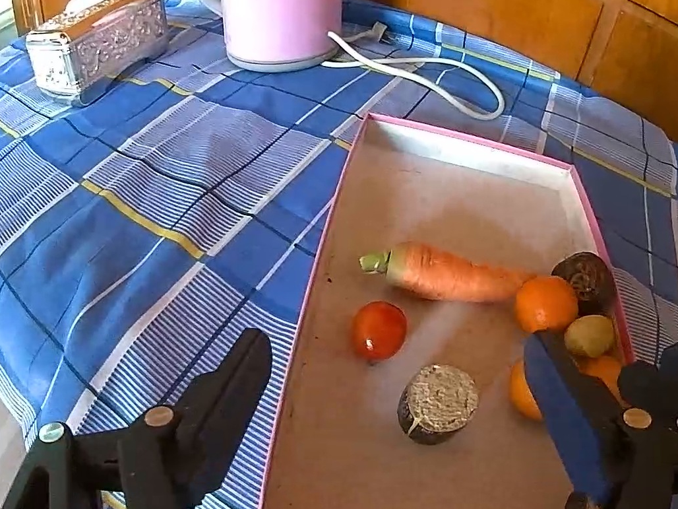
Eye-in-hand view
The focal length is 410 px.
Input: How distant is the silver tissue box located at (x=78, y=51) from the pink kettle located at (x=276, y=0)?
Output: 23.4 cm
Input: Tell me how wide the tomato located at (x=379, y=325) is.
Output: 2.9 cm
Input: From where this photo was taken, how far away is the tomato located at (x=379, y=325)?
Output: 19.9 cm
